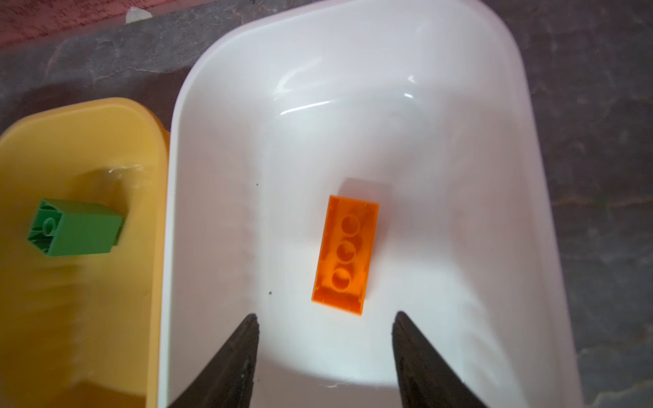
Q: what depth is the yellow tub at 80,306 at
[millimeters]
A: 197 mm.
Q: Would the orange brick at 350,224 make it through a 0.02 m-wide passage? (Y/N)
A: N.
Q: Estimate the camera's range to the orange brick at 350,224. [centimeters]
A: 14.4 cm.
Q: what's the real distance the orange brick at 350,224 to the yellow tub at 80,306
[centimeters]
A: 24.4 cm.
